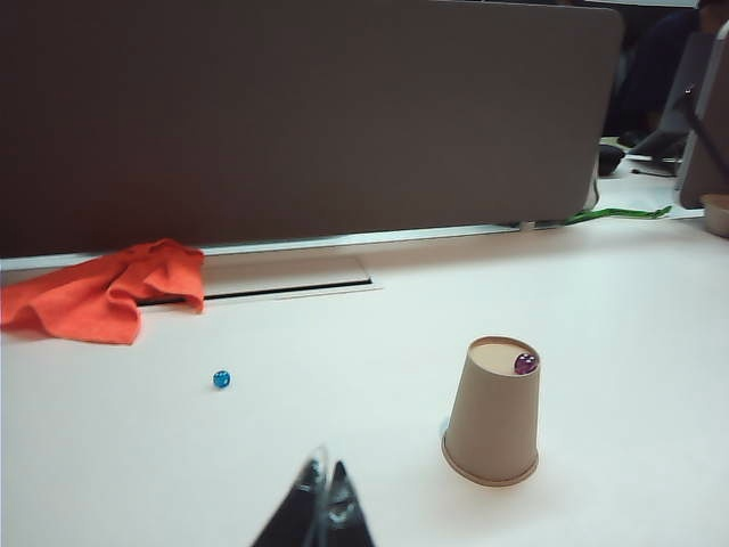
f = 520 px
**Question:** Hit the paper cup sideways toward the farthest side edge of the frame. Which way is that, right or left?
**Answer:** left

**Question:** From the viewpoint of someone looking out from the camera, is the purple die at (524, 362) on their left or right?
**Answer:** right

